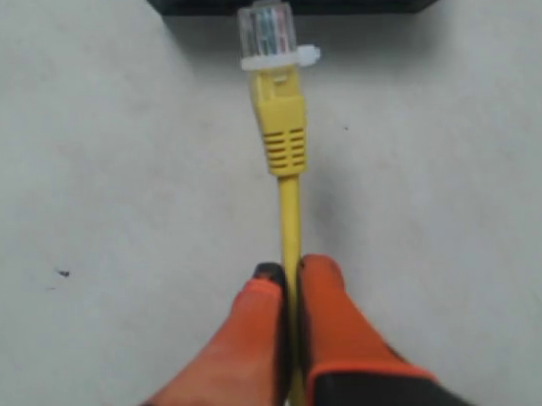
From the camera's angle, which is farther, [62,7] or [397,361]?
[62,7]

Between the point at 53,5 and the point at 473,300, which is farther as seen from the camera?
the point at 473,300

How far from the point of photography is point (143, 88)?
15.6cm

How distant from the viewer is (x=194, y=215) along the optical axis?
0.163m

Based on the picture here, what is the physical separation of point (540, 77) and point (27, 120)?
0.169 m

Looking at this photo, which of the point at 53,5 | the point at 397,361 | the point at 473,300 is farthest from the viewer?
the point at 473,300

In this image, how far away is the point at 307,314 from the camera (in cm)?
9.2

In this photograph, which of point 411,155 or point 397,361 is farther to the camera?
point 411,155

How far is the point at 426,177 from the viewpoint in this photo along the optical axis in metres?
0.164

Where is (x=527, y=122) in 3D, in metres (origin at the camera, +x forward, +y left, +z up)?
(0.163, -0.088, 0.028)

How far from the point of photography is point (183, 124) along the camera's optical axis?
15.8 centimetres

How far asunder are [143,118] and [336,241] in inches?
3.00

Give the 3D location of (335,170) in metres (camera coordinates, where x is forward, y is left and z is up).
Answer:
(0.163, -0.022, 0.011)

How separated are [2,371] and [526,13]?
0.211 metres

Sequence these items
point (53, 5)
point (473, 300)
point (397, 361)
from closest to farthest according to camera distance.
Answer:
point (397, 361) < point (53, 5) < point (473, 300)

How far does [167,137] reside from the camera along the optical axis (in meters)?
0.158

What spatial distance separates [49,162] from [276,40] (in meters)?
0.092

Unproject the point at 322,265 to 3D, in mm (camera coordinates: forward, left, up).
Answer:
(114, -12, -15)

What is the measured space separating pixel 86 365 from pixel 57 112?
0.275ft

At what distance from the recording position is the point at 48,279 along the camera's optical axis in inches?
6.45

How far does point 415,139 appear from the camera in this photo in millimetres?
162

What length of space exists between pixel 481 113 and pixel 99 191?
13.0 centimetres

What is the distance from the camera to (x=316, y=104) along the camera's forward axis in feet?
0.522
